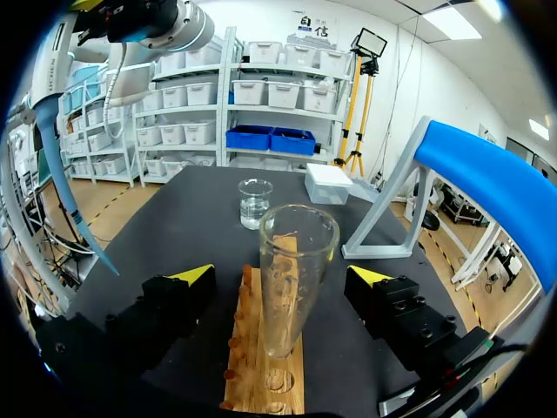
In camera coordinates, the white box near (329, 183) has a depth of 45 centimetres.
From the white box near (329, 183) to pixel (250, 343) it is 39 centimetres.
A string stretched from pixel (372, 257) to pixel (199, 106) would measure 185 centimetres.
Pixel (372, 257) lies at roughly 31 centimetres from the camera.
Relative to the camera, pixel (250, 343) sits at a depth of 16 centimetres.
The estimated depth of pixel (158, 185) from the camera is 198 centimetres.
